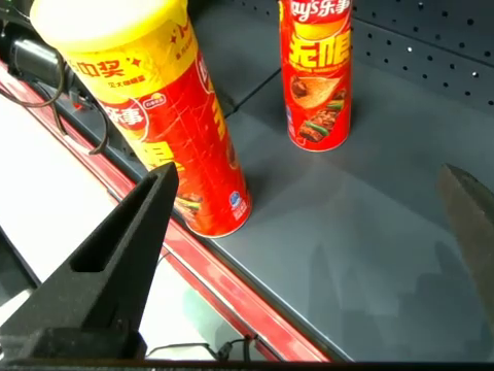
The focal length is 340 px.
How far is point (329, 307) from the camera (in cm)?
26.7
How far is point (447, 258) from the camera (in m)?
0.278
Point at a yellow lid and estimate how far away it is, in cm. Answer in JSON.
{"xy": [82, 26], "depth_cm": 14.1}
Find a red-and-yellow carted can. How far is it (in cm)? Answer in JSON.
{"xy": [124, 40], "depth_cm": 14.3}
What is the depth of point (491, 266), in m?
0.090
